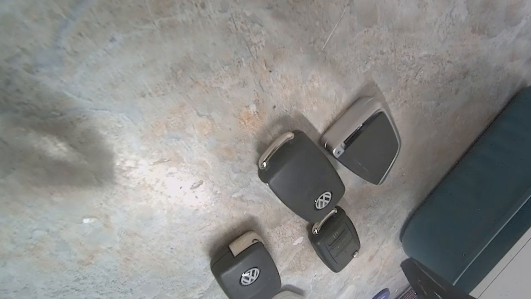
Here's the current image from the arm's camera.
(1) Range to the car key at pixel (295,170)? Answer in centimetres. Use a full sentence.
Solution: Along the camera's viewing axis, the car key at pixel (295,170) is 14.3 cm out.
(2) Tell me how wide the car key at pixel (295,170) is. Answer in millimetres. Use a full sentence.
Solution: From the image, the width of the car key at pixel (295,170) is estimated at 32 mm.
